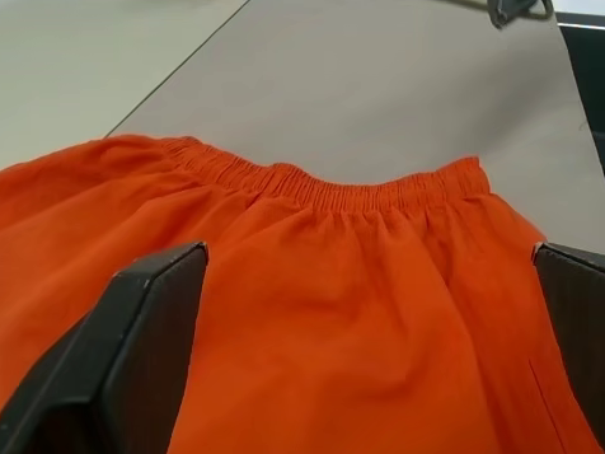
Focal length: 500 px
What depth would a depth sensor at the camera report for point <276, 214>?
(a) 662 mm (b) 302 mm

b

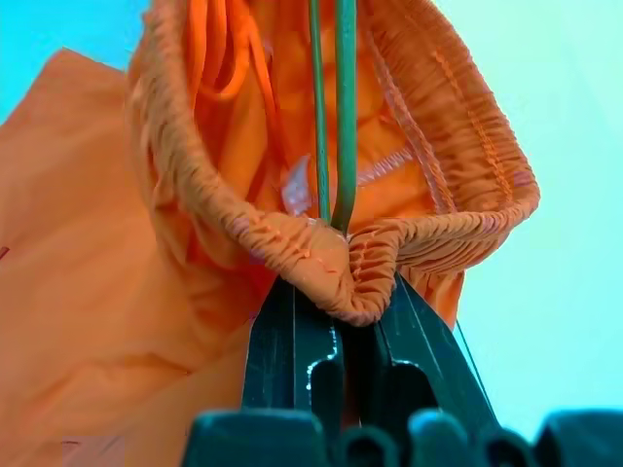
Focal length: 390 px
What depth would a depth sensor at the camera report for point <32, 136>?
(a) 392 mm (b) 212 mm (c) 114 mm (d) 62 mm

b

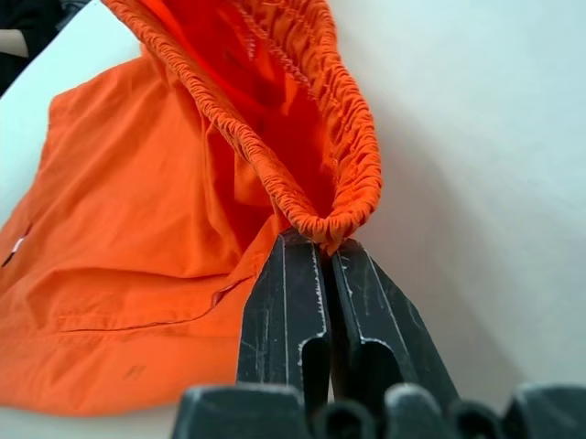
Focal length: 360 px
What depth would a depth sensor at the camera report for point <118, 227>?
(a) 221 mm (b) 103 mm

a

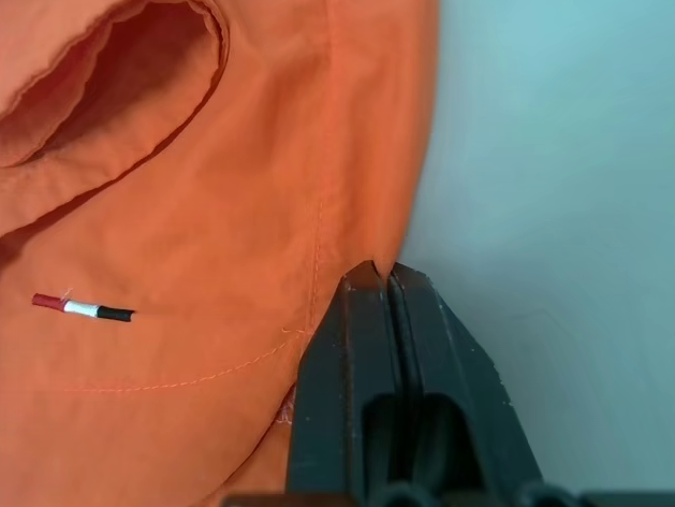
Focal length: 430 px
What depth would a depth sensor at the camera report for point <279, 150>?
(a) 111 mm (b) 57 mm (c) 30 mm

a

